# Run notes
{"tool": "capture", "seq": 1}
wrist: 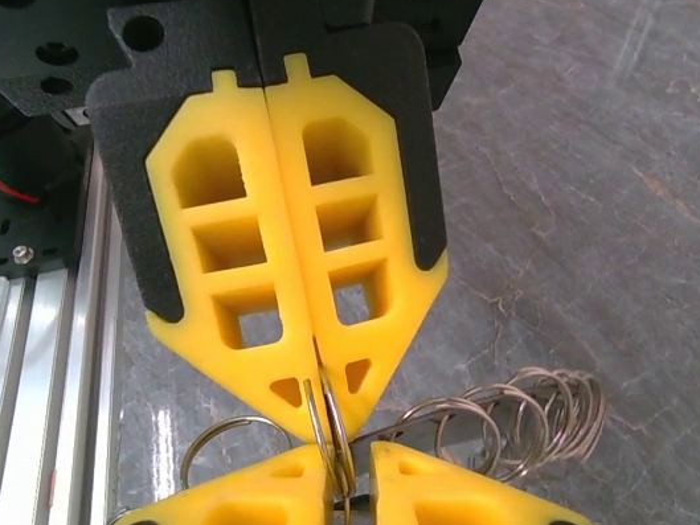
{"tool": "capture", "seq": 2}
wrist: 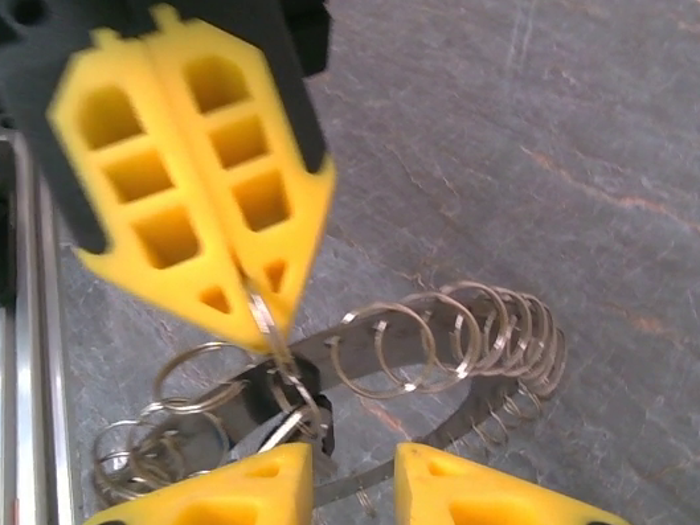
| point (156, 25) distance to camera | 10 cm |
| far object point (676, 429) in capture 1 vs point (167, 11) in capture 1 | point (676, 429) in capture 1 |
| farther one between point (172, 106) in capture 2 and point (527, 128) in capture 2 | point (527, 128) in capture 2 |
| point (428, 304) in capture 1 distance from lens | 9 cm |
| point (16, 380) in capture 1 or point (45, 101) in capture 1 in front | point (45, 101) in capture 1 |
